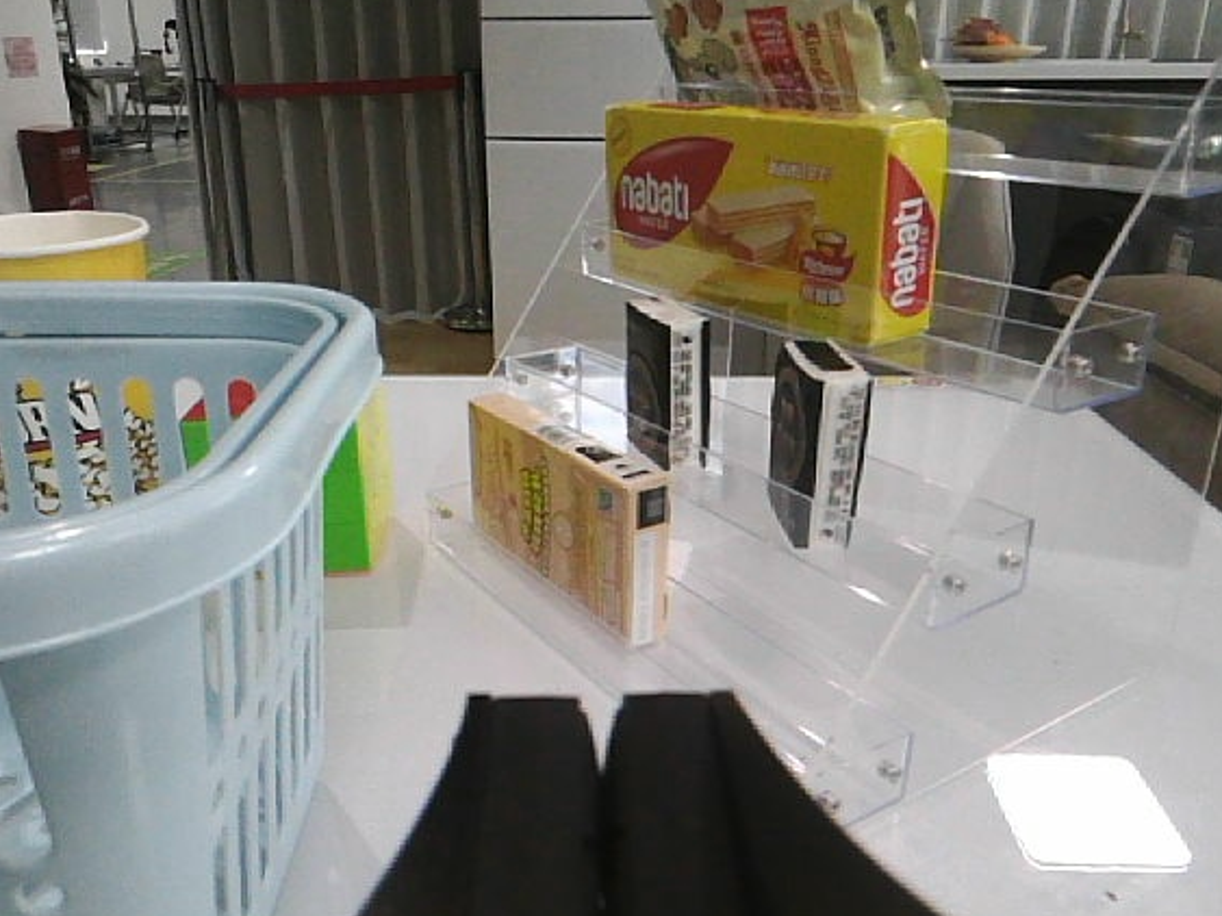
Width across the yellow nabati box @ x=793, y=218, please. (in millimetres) 93 millimetres
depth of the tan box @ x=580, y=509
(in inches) 19.7 inches
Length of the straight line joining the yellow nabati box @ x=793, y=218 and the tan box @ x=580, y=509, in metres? 0.162 metres
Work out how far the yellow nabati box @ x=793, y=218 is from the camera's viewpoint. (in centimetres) 47.0 centimetres
